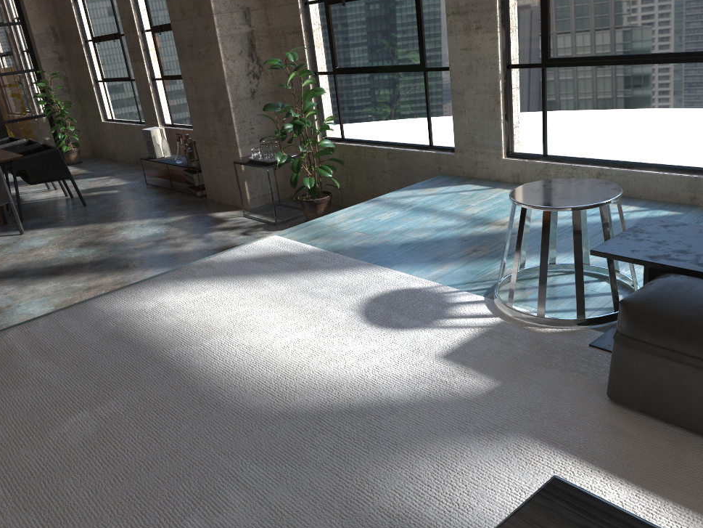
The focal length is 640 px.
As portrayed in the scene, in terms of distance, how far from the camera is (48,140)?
1142 centimetres

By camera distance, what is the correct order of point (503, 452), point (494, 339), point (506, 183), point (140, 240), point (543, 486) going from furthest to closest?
point (140, 240), point (506, 183), point (494, 339), point (503, 452), point (543, 486)

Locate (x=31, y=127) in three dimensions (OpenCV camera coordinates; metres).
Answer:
(-5.54, -2.36, 11.20)

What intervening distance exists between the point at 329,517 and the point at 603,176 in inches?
126

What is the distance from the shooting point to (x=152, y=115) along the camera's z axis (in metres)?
9.17

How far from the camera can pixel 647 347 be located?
190 cm

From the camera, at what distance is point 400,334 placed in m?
2.69

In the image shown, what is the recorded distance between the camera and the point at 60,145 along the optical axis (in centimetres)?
1065

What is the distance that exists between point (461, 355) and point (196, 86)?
205 inches

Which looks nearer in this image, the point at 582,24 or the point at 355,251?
the point at 355,251

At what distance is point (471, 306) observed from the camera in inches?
112

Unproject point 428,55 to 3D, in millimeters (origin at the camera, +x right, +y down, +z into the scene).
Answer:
(603, -1630, 5045)

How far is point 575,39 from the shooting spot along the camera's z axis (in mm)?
4079

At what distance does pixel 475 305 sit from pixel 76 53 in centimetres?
1004

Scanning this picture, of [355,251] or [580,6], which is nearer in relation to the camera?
[355,251]

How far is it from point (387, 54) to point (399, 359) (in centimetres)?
358

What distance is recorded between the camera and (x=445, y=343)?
2568mm

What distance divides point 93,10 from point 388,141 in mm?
6458

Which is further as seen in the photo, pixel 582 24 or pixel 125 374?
pixel 582 24

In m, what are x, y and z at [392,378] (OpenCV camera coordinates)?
(0.15, 0.42, 2.37)

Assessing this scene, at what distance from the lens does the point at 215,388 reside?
2.46 m

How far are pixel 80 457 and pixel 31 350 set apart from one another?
42.1 inches

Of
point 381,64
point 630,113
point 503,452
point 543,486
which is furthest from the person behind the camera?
point 381,64
